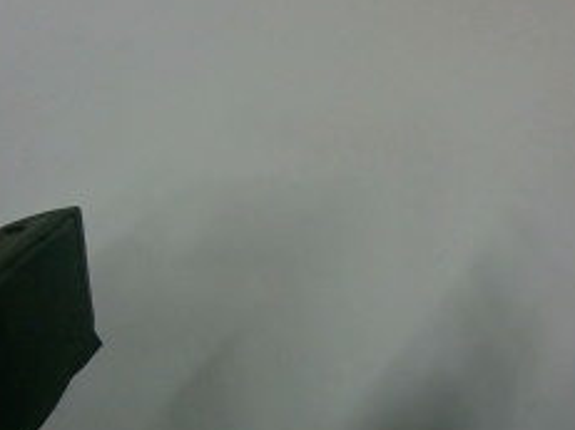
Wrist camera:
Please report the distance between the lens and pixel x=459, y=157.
About 166 millimetres.

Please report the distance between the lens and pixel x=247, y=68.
About 181 millimetres.

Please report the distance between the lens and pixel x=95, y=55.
About 179 millimetres.

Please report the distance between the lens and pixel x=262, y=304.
About 136 millimetres.

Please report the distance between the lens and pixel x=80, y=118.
About 164 millimetres.

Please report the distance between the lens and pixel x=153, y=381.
About 124 millimetres.

